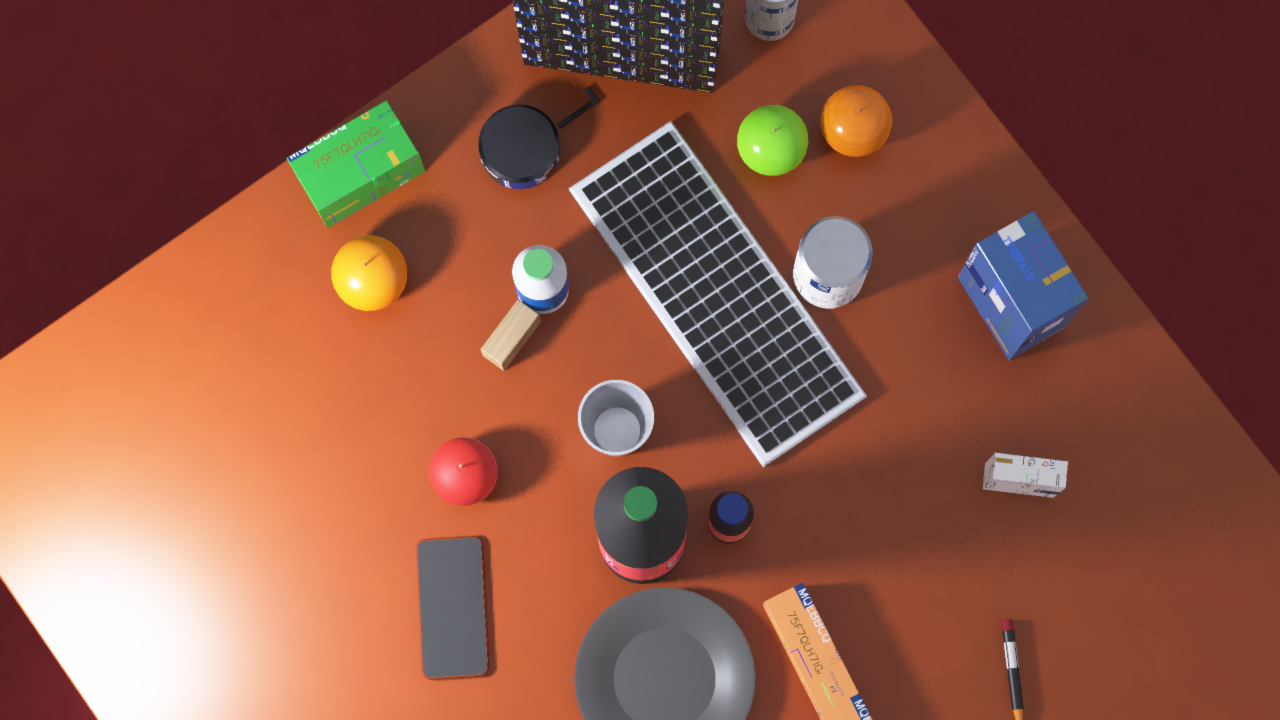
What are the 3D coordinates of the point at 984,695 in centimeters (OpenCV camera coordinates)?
(35.0, 34.1, 247.3)

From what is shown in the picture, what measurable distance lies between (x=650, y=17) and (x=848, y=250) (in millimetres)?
308

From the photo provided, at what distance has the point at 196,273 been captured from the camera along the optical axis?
100.78 inches

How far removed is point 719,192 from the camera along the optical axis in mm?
2558

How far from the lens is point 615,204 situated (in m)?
2.553

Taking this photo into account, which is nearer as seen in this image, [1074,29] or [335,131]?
[335,131]

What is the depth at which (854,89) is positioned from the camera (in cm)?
253.1

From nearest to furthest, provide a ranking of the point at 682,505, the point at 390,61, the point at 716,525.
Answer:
the point at 682,505, the point at 716,525, the point at 390,61

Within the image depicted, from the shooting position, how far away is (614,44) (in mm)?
2481

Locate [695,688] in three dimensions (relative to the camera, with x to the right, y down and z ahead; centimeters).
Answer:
(5.6, 33.4, 247.2)

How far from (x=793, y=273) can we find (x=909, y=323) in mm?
132

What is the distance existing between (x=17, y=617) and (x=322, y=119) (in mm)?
814

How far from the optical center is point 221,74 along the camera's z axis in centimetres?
348.4

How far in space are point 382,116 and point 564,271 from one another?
0.252m

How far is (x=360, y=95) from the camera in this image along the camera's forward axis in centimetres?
347.7

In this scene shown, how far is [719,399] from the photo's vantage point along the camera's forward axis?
2517mm
